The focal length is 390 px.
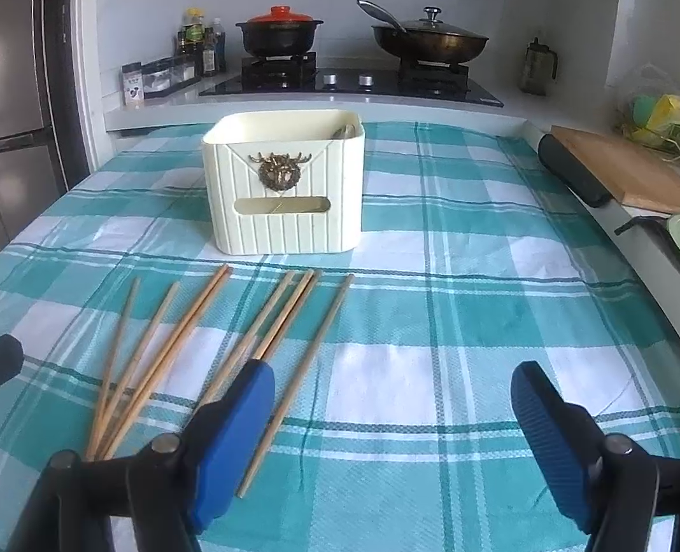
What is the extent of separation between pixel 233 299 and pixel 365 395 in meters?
0.15

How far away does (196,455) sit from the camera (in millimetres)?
74

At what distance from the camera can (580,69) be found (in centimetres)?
81.1

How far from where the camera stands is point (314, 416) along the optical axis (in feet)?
0.84

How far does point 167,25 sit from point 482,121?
3.342 ft

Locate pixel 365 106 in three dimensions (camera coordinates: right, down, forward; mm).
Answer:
(46, -351, 757)

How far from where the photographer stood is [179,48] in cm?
105.2

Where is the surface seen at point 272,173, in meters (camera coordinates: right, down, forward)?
(-0.064, -0.095, 0.353)

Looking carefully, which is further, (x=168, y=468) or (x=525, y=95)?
(x=525, y=95)

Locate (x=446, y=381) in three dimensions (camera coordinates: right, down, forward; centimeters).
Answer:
(7.8, 7.9, 27.6)

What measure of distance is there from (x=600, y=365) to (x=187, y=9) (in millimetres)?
1460

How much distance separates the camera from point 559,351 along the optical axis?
29.0 centimetres

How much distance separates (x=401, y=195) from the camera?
1.705 ft

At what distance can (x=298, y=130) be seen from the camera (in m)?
0.45

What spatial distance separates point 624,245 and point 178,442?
1.583ft

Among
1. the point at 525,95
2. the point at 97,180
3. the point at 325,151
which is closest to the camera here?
the point at 325,151

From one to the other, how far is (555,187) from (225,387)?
1.866ft

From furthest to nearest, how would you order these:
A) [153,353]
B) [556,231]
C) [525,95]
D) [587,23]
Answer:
[525,95]
[587,23]
[556,231]
[153,353]

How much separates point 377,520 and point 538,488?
103 mm

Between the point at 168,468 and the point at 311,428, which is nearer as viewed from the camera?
the point at 168,468

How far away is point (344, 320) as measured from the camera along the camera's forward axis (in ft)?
1.09

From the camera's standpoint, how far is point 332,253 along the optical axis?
0.41 m

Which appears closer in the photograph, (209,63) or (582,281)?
(582,281)
